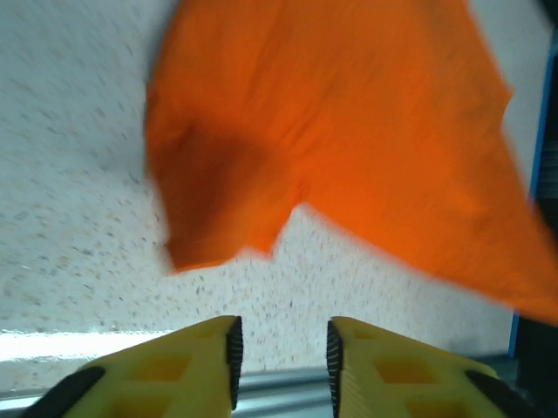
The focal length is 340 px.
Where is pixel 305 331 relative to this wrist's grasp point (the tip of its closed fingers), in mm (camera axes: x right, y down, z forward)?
(26, 90, 249)

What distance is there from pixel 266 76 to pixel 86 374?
253mm

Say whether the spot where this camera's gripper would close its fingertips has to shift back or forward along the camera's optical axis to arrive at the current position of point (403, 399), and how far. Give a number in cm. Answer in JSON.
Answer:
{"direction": "back", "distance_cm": 3.7}

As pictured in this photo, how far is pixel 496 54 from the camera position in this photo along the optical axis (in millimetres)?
582

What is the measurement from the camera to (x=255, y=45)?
265 millimetres

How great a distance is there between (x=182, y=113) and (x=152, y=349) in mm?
206

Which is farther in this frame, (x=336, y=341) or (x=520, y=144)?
(x=520, y=144)

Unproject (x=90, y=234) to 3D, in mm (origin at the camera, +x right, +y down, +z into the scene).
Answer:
(-125, 17, 223)

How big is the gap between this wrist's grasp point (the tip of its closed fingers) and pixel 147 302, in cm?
18.6

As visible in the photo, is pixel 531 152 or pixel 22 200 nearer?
pixel 22 200

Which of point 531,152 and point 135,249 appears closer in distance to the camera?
point 135,249

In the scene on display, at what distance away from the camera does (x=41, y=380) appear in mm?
210

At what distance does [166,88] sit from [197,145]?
4.5 cm

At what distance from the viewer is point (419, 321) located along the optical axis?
18.49 inches

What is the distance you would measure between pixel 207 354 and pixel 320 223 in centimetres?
28.6

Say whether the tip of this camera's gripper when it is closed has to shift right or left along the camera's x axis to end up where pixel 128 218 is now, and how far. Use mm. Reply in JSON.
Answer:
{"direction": "left", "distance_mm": 107}

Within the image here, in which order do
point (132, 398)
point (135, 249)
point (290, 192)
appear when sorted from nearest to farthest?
point (132, 398), point (135, 249), point (290, 192)

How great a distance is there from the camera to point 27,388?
20.6cm

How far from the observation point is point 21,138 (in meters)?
0.20

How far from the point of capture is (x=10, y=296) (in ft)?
0.65

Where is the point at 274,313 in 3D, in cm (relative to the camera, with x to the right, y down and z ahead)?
(-0.4, 9.8, 31.7)

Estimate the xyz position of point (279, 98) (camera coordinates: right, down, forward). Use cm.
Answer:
(0.0, -9.2, 28.3)

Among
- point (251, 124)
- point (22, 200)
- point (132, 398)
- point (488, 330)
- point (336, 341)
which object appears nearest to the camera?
point (132, 398)

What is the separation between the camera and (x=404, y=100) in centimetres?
35.4

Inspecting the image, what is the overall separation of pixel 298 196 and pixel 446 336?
377 mm

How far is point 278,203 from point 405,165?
0.16m

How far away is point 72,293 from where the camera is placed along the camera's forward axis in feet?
0.72
